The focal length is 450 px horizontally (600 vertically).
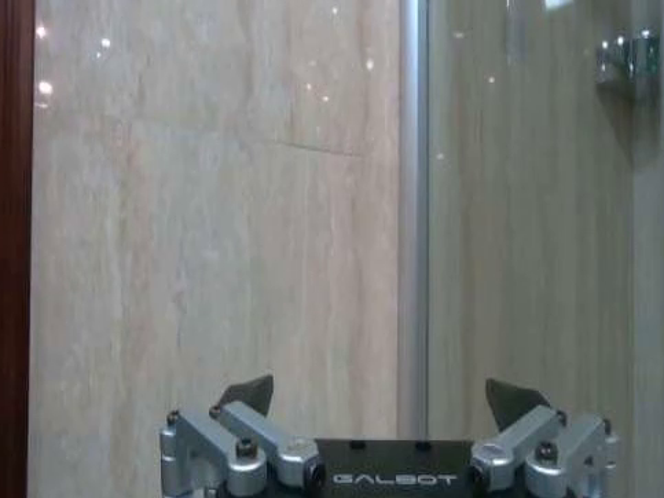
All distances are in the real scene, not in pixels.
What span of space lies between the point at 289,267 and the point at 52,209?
27.8 cm

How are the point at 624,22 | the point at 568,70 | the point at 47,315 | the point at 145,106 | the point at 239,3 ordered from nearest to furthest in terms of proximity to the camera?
the point at 47,315
the point at 145,106
the point at 239,3
the point at 568,70
the point at 624,22

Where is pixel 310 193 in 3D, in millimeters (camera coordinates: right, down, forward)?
(-31, -61, 642)

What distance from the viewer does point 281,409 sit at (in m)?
0.617

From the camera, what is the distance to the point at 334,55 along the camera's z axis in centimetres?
66.5

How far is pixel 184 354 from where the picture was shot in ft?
1.811

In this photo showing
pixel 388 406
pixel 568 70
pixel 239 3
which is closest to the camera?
pixel 239 3

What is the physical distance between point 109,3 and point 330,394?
1.531 ft

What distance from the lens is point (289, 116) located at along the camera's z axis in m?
0.627

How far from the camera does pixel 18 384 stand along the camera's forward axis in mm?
456

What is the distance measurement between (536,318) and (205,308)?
700 mm

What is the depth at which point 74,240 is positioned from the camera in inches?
19.49

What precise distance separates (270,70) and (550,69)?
0.682 meters

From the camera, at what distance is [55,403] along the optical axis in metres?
0.485

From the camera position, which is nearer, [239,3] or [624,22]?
[239,3]

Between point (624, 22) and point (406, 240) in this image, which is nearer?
point (406, 240)

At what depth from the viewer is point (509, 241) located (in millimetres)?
881

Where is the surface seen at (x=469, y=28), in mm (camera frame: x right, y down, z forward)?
(259, -313, 819)

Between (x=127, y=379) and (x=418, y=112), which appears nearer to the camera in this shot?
(x=127, y=379)

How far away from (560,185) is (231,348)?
79.0 centimetres

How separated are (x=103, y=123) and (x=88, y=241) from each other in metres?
0.100

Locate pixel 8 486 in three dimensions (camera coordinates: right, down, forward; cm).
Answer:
(-31.4, 17.3, 45.2)

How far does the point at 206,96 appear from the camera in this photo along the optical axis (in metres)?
0.568
